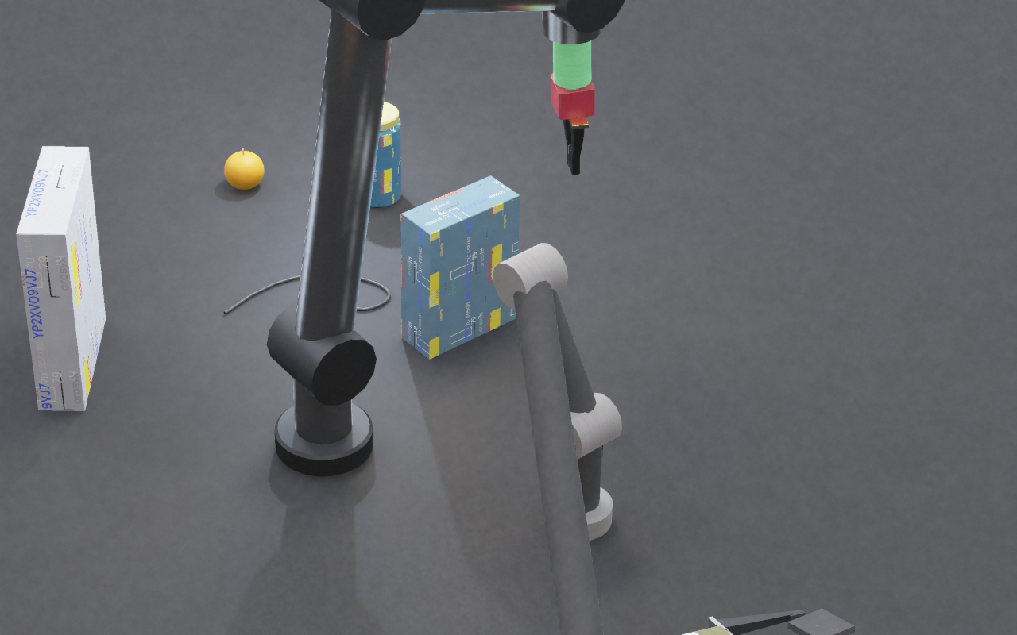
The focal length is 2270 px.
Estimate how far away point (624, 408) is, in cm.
301.4
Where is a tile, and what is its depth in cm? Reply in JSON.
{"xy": [821, 625], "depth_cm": 253.1}
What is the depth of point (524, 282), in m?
2.663
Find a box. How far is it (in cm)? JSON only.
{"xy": [62, 278], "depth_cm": 285.3}
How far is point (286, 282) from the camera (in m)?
3.225
